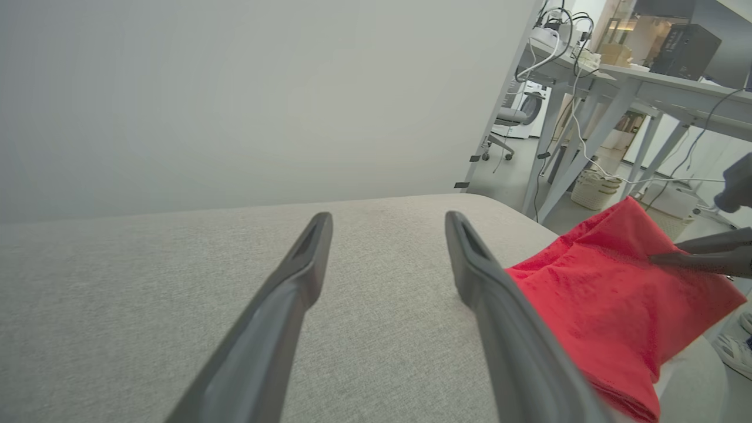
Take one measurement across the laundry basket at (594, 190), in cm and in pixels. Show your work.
Real size ≈ 21.6 cm
Opposite edges: (587, 208), (602, 173)
Size in the image = √((602 - 587)² + (208 - 173)²) = 38 px
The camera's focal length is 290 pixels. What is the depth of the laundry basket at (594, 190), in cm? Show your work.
Depth = focal length × real size / size in the image = 290 × 21.6 / 38 = 164.8 cm
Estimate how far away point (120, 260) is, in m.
0.257
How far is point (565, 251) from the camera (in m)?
0.352
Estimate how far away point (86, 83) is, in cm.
41.1
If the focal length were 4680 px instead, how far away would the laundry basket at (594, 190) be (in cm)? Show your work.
Depth = focal length × real size / size in the image = 4680 × 21.6 / 38 = 2660.2 cm
